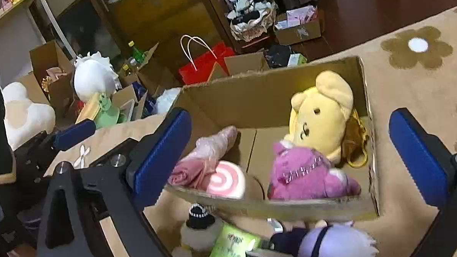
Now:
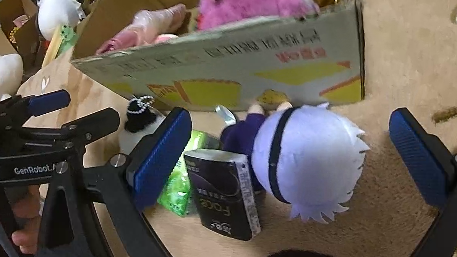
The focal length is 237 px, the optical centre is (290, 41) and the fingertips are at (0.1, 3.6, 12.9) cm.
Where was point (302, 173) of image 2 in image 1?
out of view
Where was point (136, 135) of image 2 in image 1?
[200, 233]
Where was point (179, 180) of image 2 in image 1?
out of view
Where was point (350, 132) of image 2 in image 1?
[366, 244]
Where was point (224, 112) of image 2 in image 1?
[274, 223]
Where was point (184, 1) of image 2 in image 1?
[234, 123]
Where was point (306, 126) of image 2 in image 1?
[337, 241]
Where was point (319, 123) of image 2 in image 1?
[346, 239]
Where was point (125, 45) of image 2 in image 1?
[195, 172]
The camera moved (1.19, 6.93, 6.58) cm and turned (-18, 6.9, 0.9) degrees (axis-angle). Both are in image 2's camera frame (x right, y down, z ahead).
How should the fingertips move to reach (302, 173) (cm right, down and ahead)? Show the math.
In image 1: out of view, so can't triangulate
Estimated depth ≈ 11.6 cm
Right of the camera ≈ 0.7 cm
Down from the camera ≈ 7.3 cm
Offset = (right, down, depth) - fingertips = (0.7, 7.3, 11.6) - (0.1, 3.6, 12.9) = (0.6, 3.7, -1.3) cm
Between the fingers? no
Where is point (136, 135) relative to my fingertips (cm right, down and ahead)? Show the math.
In image 1: (200, 233)
Lens distortion: too large to triangulate
Estimated depth ≈ 17.1 cm
Right of the camera ≈ -14.2 cm
Down from the camera ≈ 8.6 cm
Offset = (right, down, depth) - fingertips = (-14.2, 8.6, 17.1) - (0.1, 3.6, 12.9) = (-14.3, 5.0, 4.2) cm
Between the fingers? no
